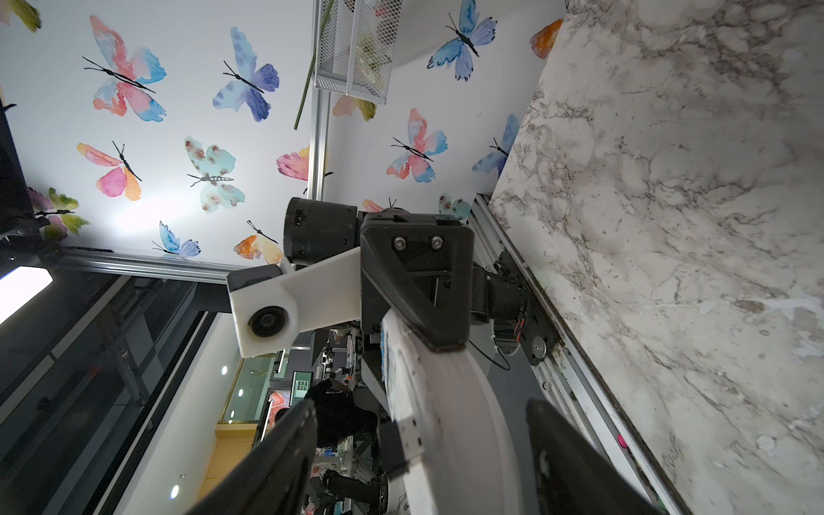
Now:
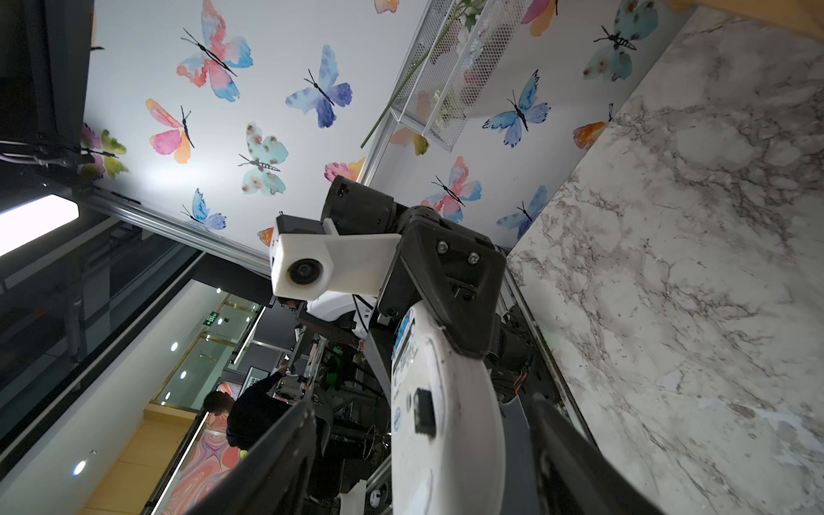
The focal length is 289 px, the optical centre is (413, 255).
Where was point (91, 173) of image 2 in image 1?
[54, 235]
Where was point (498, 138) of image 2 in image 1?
[448, 75]
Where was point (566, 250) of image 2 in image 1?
[543, 177]
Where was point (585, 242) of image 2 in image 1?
[560, 162]
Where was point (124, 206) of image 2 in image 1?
[97, 258]
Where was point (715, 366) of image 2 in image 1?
[713, 262]
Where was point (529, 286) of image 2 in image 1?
[514, 226]
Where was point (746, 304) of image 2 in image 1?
[739, 179]
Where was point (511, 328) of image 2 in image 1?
[503, 276]
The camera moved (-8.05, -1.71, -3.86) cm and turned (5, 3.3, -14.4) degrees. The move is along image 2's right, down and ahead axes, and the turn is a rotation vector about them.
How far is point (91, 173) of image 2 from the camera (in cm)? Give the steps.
In image 1: (54, 235)
Lens distortion: small
Corrected for the turn = (54, 235) rotated by (-5, -3.3, 14.4) degrees = (30, 163)
Parallax in x = 30 - 91 = -61 px
Pixels from centre = 30 - 413 = -383 px
Depth = (focal length × move right - pixels from centre × move ahead) / parallax = (289 × (-8.05) - (-383) × (-3.86)) / (-61) = (-2326.45 - 1478.38) / (-61) = -3804.83 / (-61) = 62.4 cm
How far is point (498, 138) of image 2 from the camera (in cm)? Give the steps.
In image 1: (448, 75)
Lens distortion: small, but non-square pixels can throw off triangulation
Depth ≈ 65.5 cm
